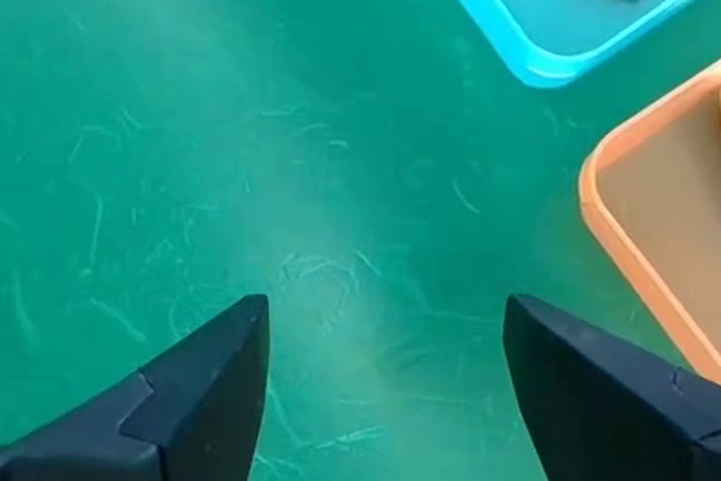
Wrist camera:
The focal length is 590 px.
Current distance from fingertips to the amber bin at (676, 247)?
7.7 inches
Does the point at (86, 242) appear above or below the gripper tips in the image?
above
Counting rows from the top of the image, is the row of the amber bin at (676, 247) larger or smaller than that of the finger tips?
smaller
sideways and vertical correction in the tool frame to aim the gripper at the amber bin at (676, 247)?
right by 5.1 inches, down by 1.6 inches
